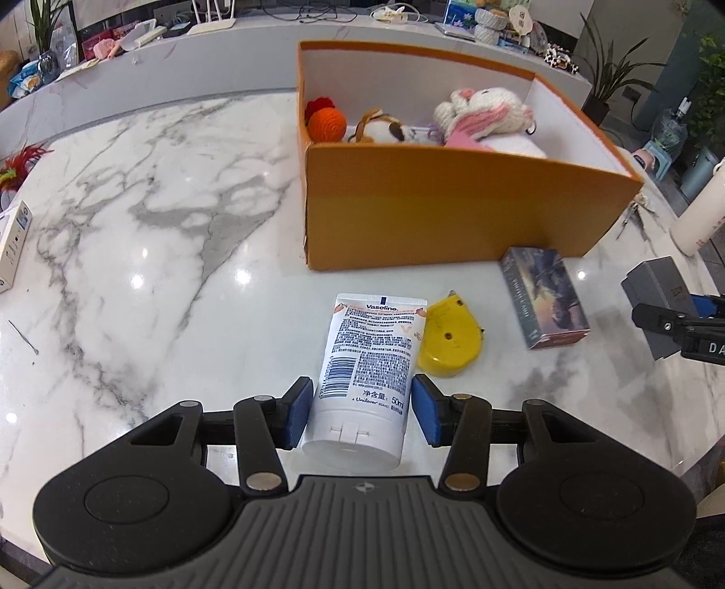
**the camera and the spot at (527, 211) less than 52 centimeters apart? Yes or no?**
Yes

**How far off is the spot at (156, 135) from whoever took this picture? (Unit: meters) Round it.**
Its depth is about 0.35 meters.

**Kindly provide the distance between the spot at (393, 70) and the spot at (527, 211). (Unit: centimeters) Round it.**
Around 22 centimeters, point to point.

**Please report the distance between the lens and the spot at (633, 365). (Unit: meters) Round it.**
I'd say 0.25 meters.

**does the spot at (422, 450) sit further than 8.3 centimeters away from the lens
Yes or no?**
Yes

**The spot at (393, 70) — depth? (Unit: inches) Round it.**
I'd estimate 12 inches.

